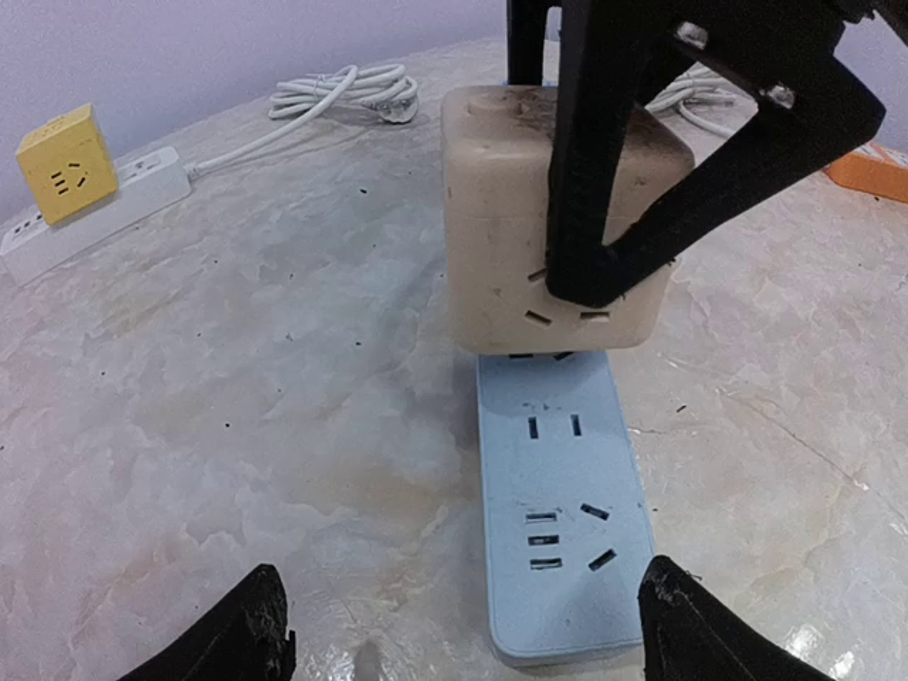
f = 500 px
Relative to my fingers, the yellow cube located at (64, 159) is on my left.
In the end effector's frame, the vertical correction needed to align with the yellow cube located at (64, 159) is 87 millimeters up.
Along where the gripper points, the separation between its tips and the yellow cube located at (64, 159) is 209 millimeters.
